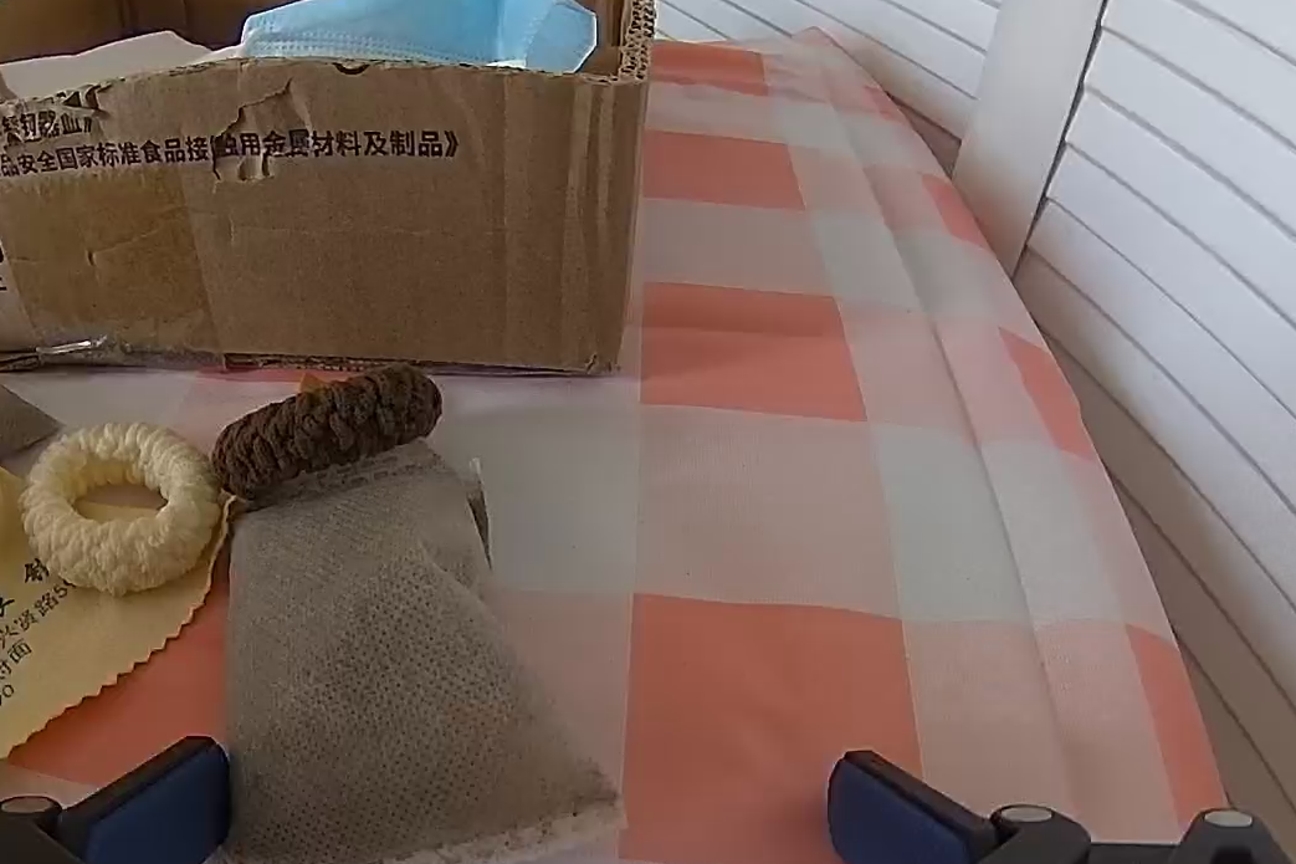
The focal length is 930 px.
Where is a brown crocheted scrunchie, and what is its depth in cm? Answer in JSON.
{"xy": [328, 433], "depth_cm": 17.0}
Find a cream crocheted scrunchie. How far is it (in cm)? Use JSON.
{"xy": [124, 506], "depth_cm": 18.2}
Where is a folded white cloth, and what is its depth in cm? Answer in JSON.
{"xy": [91, 60], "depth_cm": 31.5}
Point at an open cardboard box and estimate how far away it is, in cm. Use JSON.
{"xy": [216, 234], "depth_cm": 19.2}
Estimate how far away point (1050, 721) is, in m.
0.159
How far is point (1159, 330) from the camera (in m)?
0.272
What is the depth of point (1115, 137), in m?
0.265
